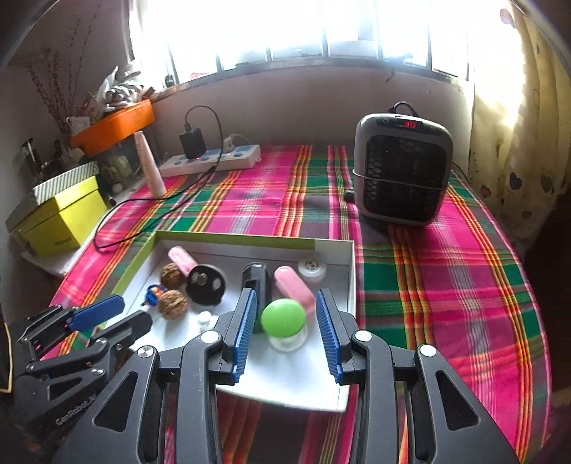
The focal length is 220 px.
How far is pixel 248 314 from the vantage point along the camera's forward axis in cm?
9.8

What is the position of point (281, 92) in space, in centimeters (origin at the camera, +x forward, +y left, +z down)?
(45.8, 0.6, -36.3)

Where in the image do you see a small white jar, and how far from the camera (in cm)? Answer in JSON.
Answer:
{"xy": [311, 268], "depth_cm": 20.2}

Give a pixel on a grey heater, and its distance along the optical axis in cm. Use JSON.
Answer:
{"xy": [403, 168], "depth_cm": 20.4}

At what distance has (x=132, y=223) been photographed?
342 mm

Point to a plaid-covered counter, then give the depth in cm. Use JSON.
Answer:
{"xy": [446, 268], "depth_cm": 19.9}

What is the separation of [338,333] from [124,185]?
0.648 m

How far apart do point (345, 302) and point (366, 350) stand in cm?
12.4

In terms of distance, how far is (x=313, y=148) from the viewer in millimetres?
471

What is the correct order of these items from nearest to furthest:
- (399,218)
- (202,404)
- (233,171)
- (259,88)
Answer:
(202,404) → (399,218) → (233,171) → (259,88)

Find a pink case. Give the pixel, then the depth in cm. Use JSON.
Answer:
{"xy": [294, 288], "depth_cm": 18.3}

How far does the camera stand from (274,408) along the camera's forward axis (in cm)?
13.1

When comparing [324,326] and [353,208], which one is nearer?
[324,326]

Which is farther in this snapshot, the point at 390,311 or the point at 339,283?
the point at 339,283

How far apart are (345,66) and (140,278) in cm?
58.5

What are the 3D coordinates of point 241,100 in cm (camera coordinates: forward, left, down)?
(48.1, 11.0, -36.2)

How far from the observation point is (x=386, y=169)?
8.40 inches

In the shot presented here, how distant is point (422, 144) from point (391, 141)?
3.4 centimetres

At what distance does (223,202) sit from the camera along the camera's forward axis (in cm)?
34.1

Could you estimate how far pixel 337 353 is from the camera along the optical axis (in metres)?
0.072

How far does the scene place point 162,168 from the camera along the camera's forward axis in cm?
47.0
